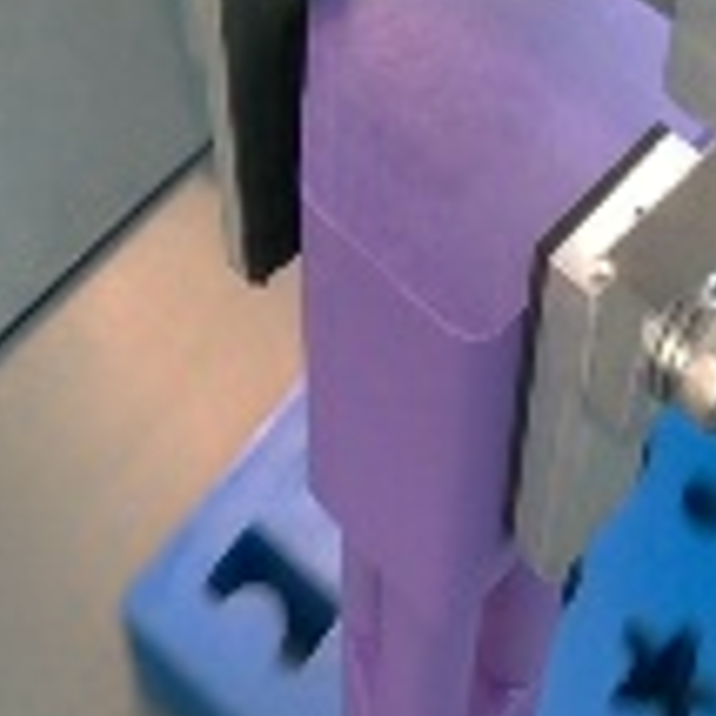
[request] Find the real distance, not the image one, between pixel (30,324) and pixel (438,224). [cm]
[reply] Somewhere around 47.2 centimetres.
[request] Find the real distance, not the image one, between pixel (444,491) and pixel (70,639). [cm]
[reply] Somewhere around 37.0 centimetres.
[request] Find the real distance, not the image one, between pixel (659,665) and pixel (197,665). [cm]
[reply] Somewhere around 18.8 centimetres.
[request] Depth check: which is nearer the camera, pixel (438,224) or pixel (30,324)?
[reply] Pixel (438,224) is in front.
[request] Which is the closer of the two, pixel (659,665) or pixel (444,491)?
[reply] Pixel (444,491) sits closer.
[request] Estimate the camera's range to pixel (90,645). [cm]
[reply] I'd estimate 46.1 centimetres.
[request] Depth of pixel (197,665) from the viewer (cm)?
[reply] 40.1 centimetres or so.
[request] From the camera, how far is pixel (70,639) (cm)?
[reply] Close to 46.3 centimetres.
